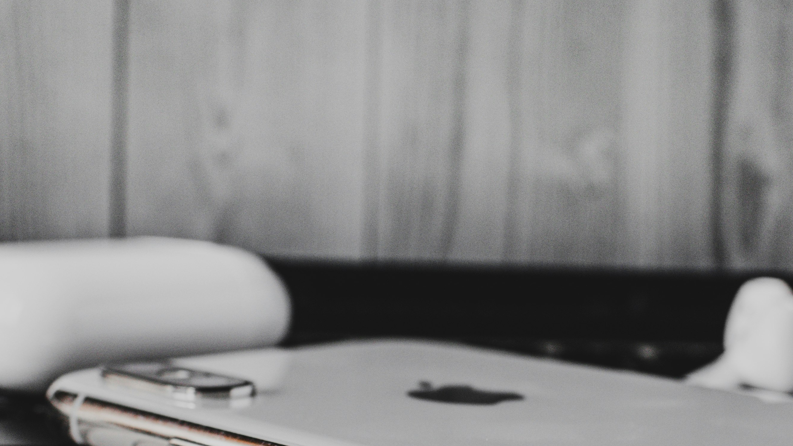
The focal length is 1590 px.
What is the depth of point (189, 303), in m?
0.222
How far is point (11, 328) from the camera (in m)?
0.206
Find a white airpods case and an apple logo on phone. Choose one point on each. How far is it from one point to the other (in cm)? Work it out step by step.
White airpods case: pixel (85, 305), depth ≈ 20.8 cm
Apple logo on phone: pixel (463, 394), depth ≈ 18.7 cm
Offset across the image ≈ 5.0 cm
Depth offset = 20.8 - 18.7 = 2.1 cm
Straight-line distance = √(offset across the image² + depth offset²) = √(5.0² + 2.1²) = 5.4 cm
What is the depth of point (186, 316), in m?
0.220
